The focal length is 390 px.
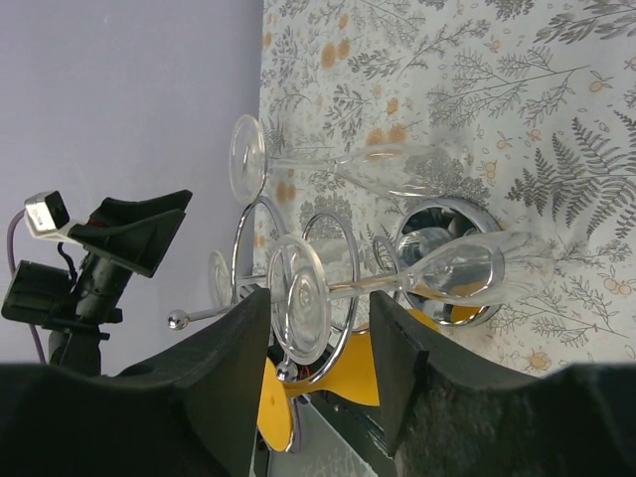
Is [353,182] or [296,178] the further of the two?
[296,178]

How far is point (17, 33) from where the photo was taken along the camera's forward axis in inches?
24.86

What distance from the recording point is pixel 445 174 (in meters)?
0.44

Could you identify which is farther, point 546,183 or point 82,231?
point 82,231

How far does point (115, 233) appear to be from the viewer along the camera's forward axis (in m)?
0.44

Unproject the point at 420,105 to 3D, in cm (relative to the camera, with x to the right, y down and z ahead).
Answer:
(11.8, -16.3, 46.2)

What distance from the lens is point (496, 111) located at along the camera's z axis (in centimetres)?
38.3

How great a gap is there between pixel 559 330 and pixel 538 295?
0.04 m

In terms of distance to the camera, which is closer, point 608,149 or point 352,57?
point 608,149

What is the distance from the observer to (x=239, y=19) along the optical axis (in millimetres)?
816

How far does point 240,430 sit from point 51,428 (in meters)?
0.07

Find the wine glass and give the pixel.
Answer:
(467,266)

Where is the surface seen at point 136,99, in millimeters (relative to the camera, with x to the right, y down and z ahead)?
(-360, -279, 751)

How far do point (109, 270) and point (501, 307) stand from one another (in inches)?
18.05

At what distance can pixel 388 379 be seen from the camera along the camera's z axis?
104 mm

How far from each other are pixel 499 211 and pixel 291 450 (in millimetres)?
690

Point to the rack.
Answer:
[354, 260]

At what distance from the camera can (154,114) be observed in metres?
0.78

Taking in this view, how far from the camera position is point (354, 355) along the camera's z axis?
341 millimetres
